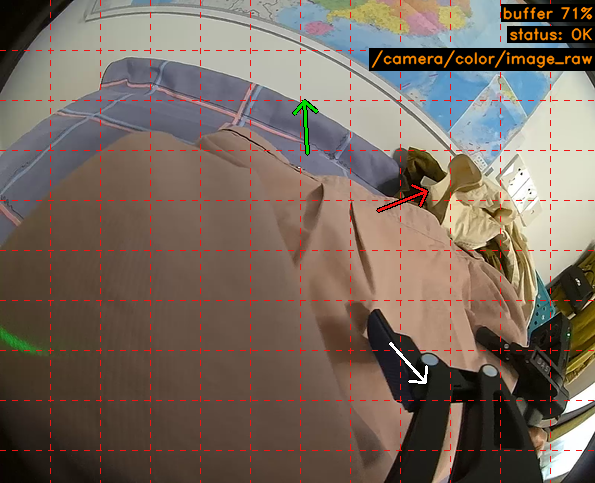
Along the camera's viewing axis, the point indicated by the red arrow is 0.30 m out.
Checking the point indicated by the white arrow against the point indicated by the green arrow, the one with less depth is the point indicated by the white arrow.
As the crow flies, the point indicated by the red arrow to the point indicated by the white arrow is 0.31 m.
